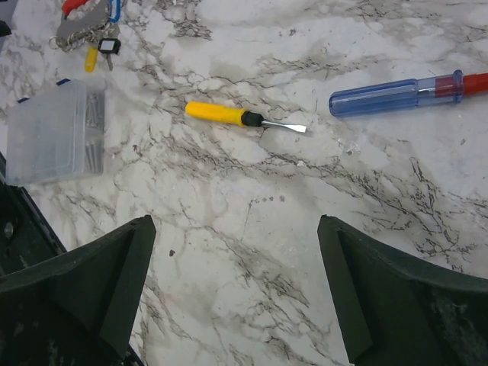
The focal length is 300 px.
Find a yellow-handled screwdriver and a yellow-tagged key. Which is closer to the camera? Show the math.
Yellow-handled screwdriver: at (212, 112), depth ≈ 32.1 cm
Yellow-tagged key: at (90, 61), depth ≈ 46.8 cm
Compare the depths: 32.1 < 46.8
Answer: yellow-handled screwdriver
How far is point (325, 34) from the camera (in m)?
0.281
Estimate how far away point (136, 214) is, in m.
0.391
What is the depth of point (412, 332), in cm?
6.6
